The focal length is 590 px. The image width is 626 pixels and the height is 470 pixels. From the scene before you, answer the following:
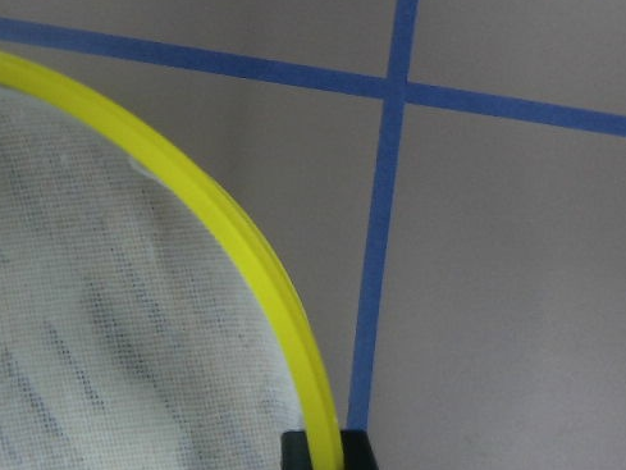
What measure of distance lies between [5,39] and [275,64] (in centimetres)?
11.9

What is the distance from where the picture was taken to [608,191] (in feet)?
0.95

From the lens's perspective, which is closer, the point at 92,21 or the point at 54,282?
the point at 54,282

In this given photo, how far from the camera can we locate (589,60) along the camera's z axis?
0.942 feet

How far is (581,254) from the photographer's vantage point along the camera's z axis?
0.29 m

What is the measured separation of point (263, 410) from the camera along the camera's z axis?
0.17 meters

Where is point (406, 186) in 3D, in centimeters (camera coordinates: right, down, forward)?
(4.3, -2.3, 27.7)

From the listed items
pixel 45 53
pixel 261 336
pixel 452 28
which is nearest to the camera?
pixel 261 336

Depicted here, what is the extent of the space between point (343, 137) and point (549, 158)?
9.9 centimetres

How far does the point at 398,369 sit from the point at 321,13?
0.17 meters

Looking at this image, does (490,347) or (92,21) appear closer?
(92,21)

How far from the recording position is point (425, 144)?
0.28 m

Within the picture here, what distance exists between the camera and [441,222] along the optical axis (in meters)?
0.28

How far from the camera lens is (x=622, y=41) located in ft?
0.95

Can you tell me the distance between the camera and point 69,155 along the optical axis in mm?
173

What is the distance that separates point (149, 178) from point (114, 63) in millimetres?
114

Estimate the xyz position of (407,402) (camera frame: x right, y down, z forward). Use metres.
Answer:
(0.044, 0.079, 0.279)

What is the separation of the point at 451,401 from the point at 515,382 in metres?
0.03

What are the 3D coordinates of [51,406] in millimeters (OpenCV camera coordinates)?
(-78, 52, 173)

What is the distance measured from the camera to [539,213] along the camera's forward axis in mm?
285

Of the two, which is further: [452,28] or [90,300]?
[452,28]

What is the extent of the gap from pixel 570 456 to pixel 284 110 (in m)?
0.21

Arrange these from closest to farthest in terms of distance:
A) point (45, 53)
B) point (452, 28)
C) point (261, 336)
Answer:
point (261, 336) < point (45, 53) < point (452, 28)
